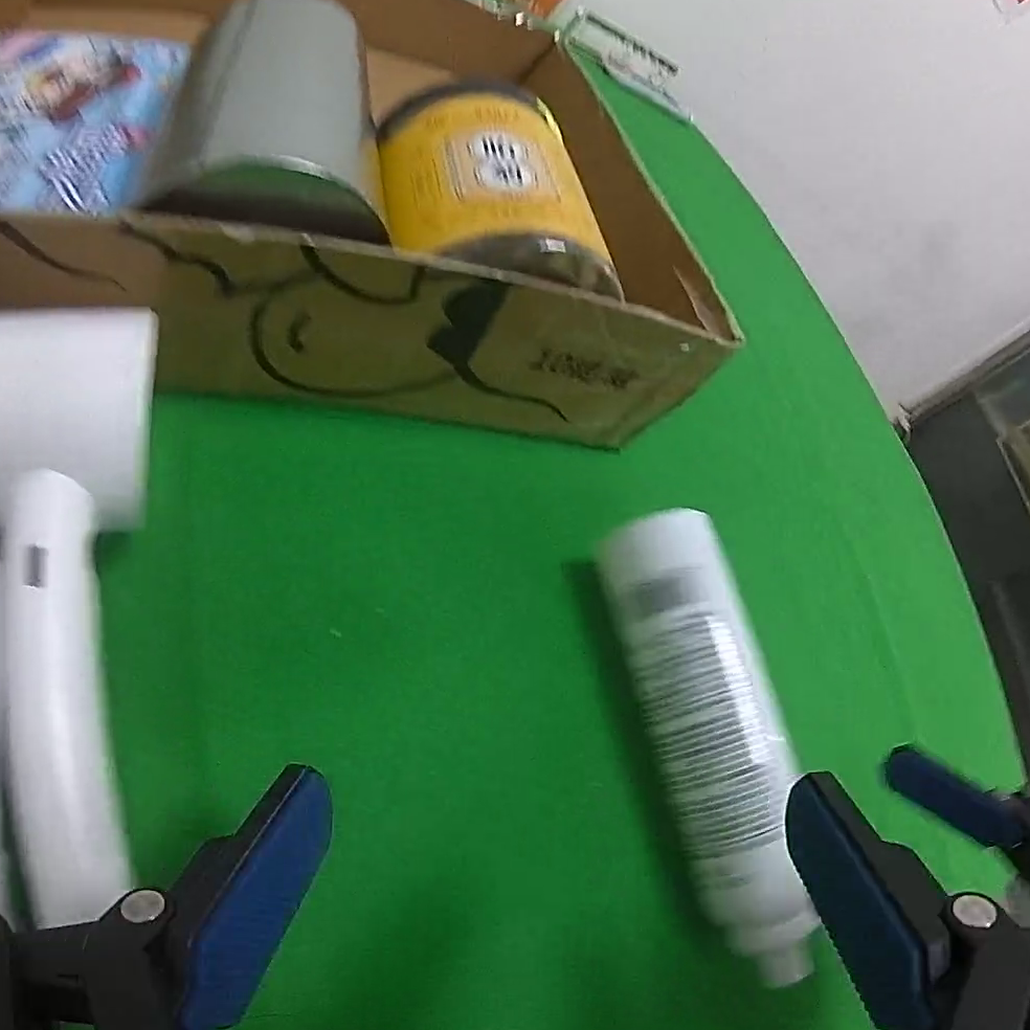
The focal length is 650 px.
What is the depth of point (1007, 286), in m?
1.457
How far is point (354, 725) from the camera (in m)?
0.170
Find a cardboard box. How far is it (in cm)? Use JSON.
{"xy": [264, 311], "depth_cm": 14.7}
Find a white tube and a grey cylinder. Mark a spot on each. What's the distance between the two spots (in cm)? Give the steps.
White tube: at (694, 661), depth ≈ 20.1 cm
Grey cylinder: at (269, 121), depth ≈ 12.2 cm
Gap across the image ≈ 18.6 cm
Depth gap = 20.1 - 12.2 = 7.9 cm
Distance = √(gap across the image² + depth gap²) = √(18.6² + 7.9²) = 20.2 cm
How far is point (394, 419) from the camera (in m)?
0.218
